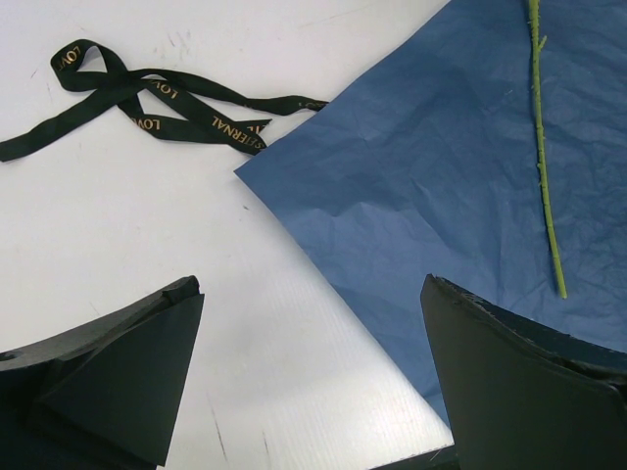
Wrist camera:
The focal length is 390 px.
The distance between the lens and pixel x=73, y=398 is 7.0 cm.
The vector from pixel x=458, y=144 to pixel x=335, y=431 has a length of 30.1 cm.
The estimated depth of pixel x=87, y=328 from the camera is 9.1 cm.
The depth of pixel x=335, y=431 is 35.9 cm.
From the viewpoint of this photo, pixel x=388, y=379 is 36.1 cm away.
Straight-line distance, pixel x=137, y=334 to pixel x=87, y=328: 1.1 cm.
In this image, the depth of pixel x=438, y=143 is roughly 37.9 cm.
The real-world distance between pixel x=73, y=398 and pixel x=438, y=143 is approximately 37.3 cm.
